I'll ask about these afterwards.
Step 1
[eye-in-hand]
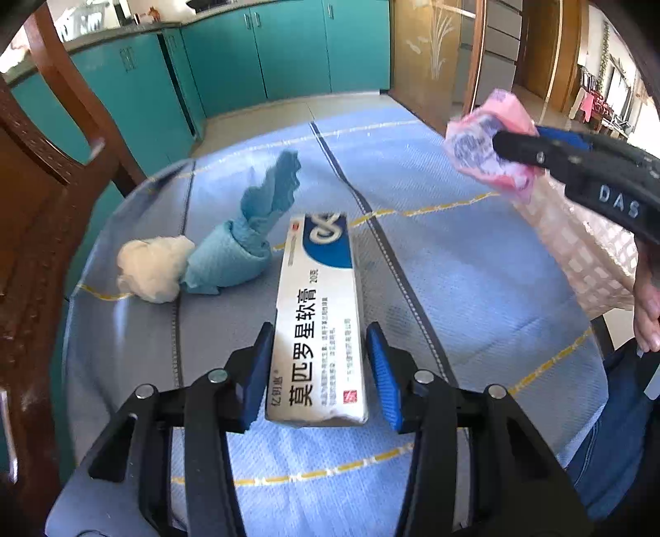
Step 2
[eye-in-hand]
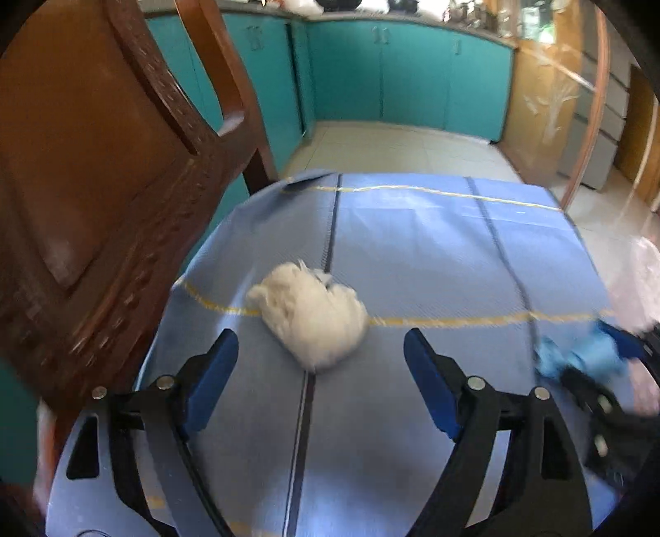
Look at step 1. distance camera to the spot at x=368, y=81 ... 1.344 m
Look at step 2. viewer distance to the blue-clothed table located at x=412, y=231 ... 0.212 m
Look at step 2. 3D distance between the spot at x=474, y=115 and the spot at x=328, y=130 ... 0.956 m
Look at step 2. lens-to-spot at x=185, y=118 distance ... 0.128 m
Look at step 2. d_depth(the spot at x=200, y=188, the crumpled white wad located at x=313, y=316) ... 0.024 m
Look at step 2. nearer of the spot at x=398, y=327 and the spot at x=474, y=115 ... The spot at x=398, y=327
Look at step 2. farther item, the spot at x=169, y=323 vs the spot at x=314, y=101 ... The spot at x=314, y=101
